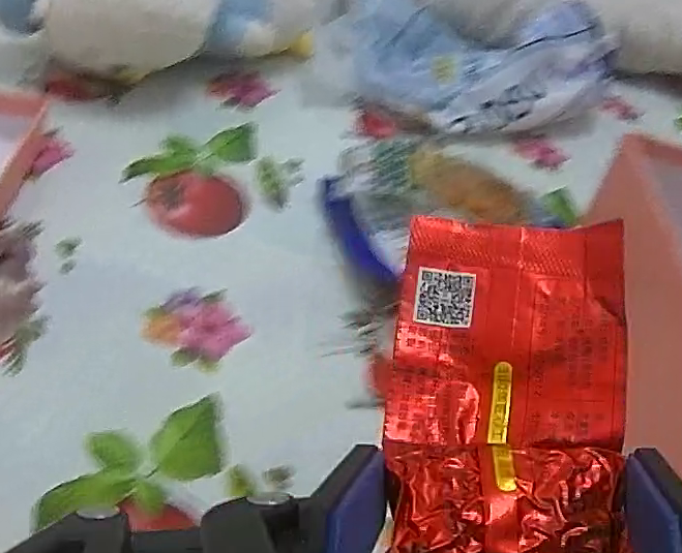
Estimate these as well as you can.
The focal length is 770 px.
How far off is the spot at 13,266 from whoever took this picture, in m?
0.418
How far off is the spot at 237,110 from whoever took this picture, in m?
0.578
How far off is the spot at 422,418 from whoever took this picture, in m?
0.154
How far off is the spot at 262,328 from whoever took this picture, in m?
0.431
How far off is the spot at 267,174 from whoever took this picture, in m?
0.532
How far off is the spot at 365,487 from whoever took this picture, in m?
0.126
